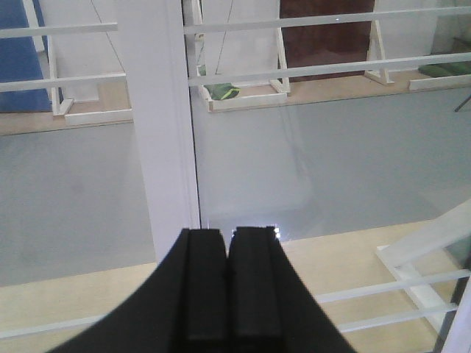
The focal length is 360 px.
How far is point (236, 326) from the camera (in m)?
0.074
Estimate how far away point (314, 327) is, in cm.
7.4
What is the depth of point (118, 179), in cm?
55.4
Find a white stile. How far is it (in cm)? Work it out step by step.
Location: (158, 132)
Endpoints: (136, 131), (191, 125)
Size in the image = √((191 − 136)² + (131 − 125)²) = 55 px
True size ≈ 7.6 cm
Depth = focal length × true size ÷ size in the image = 360 × 7.6 ÷ 55 = 49.7 cm
